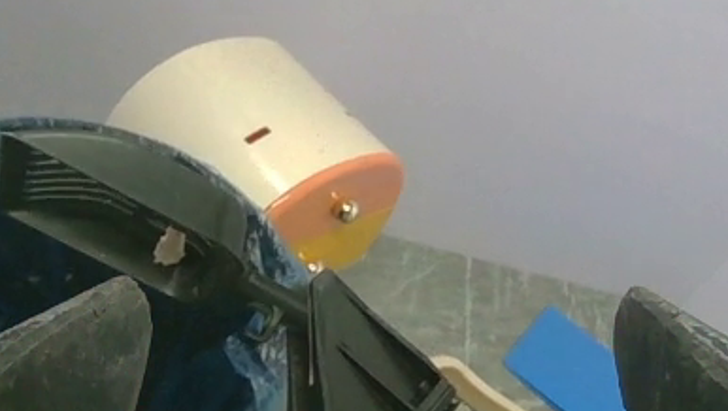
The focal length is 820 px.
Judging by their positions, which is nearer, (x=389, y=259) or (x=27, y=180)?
(x=27, y=180)

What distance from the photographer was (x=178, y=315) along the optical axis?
1.821ft

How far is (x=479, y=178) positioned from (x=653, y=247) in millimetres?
311

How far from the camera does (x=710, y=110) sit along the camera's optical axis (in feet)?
3.167

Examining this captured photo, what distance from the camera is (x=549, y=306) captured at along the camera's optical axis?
1095 millimetres

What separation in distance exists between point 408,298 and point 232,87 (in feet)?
1.303

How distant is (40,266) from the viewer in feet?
1.868

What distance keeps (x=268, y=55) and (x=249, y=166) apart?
0.464 ft

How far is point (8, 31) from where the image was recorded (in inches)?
31.17

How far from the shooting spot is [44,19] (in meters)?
0.788

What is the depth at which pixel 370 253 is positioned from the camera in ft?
3.292

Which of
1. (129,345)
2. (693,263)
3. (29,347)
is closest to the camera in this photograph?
(29,347)

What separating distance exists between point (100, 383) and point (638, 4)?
2.732 feet

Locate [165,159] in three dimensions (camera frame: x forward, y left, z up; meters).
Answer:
(0.350, 0.083, 0.020)

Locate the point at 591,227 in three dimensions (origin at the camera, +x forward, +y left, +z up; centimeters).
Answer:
(108.2, -30.7, -2.9)

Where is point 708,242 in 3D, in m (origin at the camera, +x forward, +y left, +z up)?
(1.132, -0.492, -0.052)

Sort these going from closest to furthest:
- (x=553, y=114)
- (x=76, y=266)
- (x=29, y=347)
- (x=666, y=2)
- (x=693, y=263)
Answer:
1. (x=29, y=347)
2. (x=76, y=266)
3. (x=666, y=2)
4. (x=553, y=114)
5. (x=693, y=263)

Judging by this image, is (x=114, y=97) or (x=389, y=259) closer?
(x=114, y=97)

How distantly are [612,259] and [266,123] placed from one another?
654 mm

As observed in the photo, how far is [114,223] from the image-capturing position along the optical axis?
0.368m

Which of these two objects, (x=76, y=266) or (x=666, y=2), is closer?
(x=76, y=266)

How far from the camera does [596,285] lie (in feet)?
3.833

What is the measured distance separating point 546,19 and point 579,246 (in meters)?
0.375
